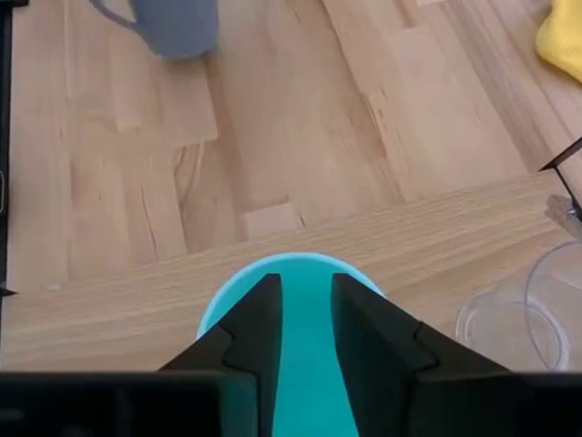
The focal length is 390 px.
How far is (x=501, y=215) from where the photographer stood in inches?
11.04

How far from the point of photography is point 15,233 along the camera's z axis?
12.85 inches

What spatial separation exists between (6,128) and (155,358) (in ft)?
0.945

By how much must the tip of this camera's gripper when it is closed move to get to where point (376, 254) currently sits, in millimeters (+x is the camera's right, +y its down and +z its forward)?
(52, 5, 164)

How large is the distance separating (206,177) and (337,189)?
0.115 metres

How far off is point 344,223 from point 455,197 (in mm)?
83

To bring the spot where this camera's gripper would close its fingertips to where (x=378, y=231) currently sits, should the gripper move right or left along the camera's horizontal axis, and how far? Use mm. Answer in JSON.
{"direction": "right", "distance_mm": 55}

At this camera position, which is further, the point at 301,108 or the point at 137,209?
the point at 301,108

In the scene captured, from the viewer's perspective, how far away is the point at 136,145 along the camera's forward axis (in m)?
0.359

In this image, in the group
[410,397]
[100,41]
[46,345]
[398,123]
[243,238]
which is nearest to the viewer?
[410,397]

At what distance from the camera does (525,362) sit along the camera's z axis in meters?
0.246

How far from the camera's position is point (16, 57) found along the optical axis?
0.405 metres

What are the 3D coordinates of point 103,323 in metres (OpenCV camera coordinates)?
(-0.125, 0.070, 0.256)

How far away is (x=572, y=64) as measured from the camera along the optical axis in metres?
0.369

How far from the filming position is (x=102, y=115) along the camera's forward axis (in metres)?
0.373

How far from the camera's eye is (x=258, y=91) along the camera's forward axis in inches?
14.97

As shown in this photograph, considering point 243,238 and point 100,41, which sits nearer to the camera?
point 243,238

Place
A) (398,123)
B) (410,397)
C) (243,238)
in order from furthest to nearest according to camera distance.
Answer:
(398,123)
(243,238)
(410,397)

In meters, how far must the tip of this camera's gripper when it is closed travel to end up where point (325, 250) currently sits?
0.167

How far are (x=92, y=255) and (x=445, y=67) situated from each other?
0.370m

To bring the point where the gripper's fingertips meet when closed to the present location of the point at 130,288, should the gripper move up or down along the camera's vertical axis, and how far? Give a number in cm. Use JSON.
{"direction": "down", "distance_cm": 2.8}

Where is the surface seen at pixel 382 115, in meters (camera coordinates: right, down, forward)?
(0.085, -0.095, 0.367)

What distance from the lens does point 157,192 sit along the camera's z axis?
339mm

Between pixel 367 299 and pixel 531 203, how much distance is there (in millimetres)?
250

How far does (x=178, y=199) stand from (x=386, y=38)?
0.267 metres

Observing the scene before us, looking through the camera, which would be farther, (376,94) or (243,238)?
(376,94)

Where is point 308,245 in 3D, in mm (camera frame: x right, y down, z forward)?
(12, 19, 278)
